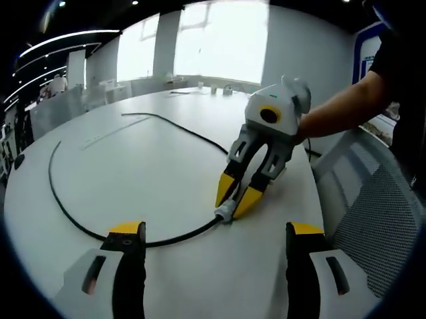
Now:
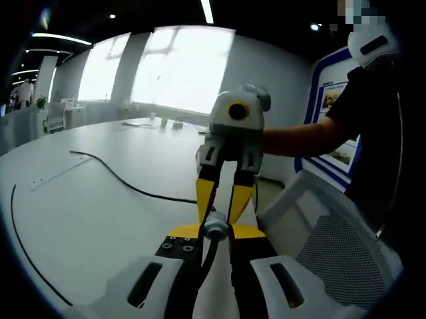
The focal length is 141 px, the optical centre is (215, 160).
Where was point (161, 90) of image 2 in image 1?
[205, 61]
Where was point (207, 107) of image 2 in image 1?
[253, 76]
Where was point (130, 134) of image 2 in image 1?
[181, 100]
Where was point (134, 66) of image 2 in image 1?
[172, 42]
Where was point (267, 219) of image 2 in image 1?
[320, 169]
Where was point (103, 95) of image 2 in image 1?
[144, 72]
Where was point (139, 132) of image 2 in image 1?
[190, 98]
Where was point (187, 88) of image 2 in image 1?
[231, 58]
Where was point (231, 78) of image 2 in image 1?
[274, 47]
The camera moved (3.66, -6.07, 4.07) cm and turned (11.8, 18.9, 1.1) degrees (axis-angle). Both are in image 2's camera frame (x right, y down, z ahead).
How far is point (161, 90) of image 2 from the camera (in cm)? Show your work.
Match in image 1: (205, 61)
Lens distortion: too large to triangulate
Estimated depth ~ 227.7 cm
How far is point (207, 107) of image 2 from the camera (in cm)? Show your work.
Match in image 1: (253, 76)
Lens distortion: too large to triangulate
Estimated depth ~ 231.3 cm
